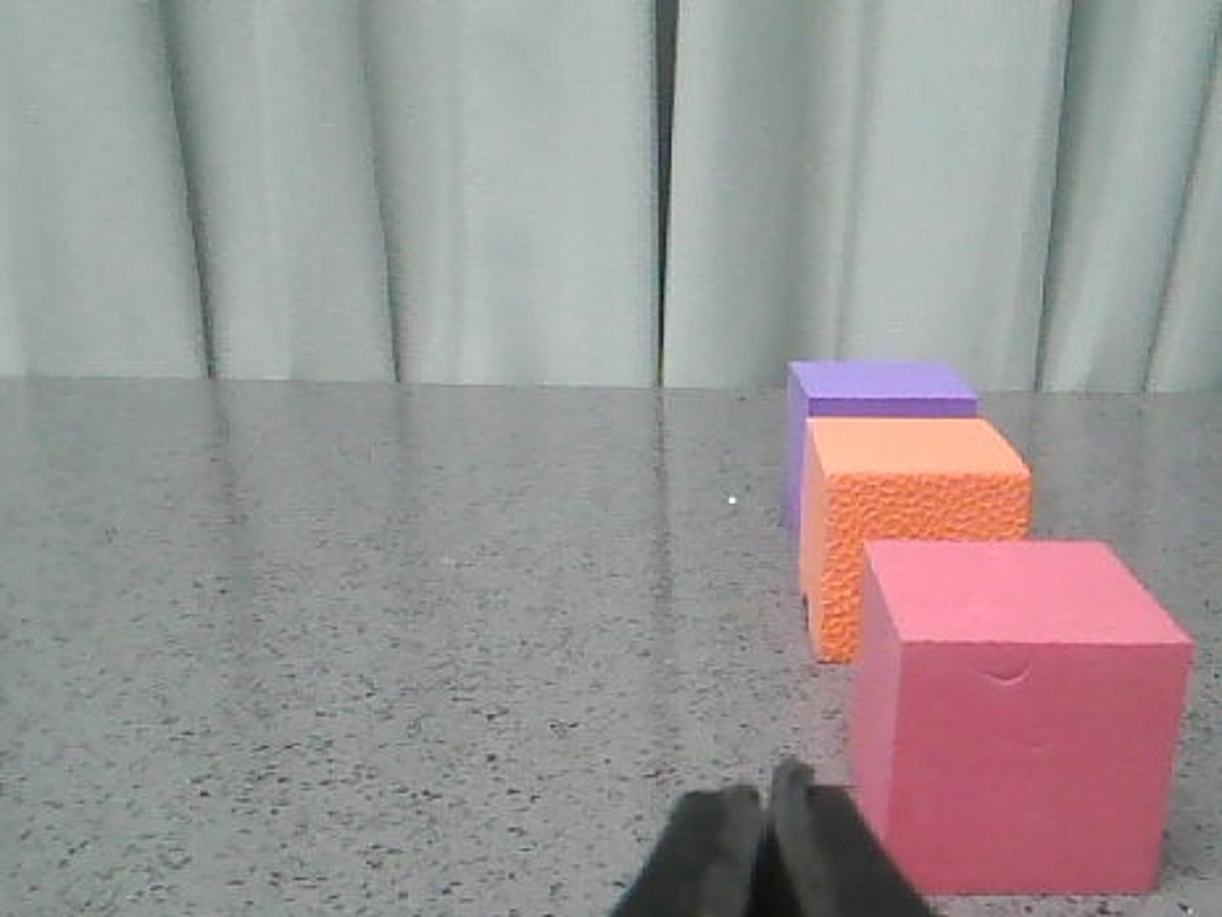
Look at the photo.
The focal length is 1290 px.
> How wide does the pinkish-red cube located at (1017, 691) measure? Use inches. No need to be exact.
3in
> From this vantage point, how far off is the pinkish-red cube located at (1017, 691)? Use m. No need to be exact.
0.26m
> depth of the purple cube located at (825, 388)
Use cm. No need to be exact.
47cm
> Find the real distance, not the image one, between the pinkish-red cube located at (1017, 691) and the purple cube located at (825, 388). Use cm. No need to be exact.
23cm
